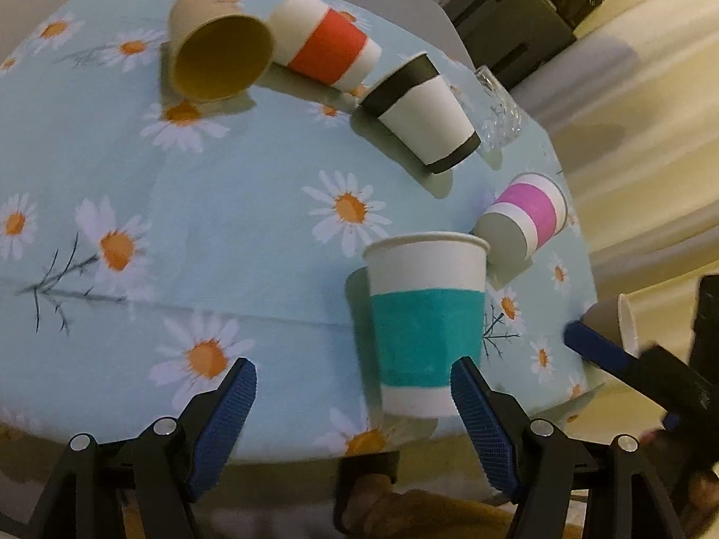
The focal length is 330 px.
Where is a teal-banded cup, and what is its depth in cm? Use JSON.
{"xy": [425, 280], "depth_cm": 15.1}
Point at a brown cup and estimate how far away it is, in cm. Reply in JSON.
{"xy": [221, 47], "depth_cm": 16.3}
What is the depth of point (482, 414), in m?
0.086
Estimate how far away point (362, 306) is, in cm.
20.1
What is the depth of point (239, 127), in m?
0.192
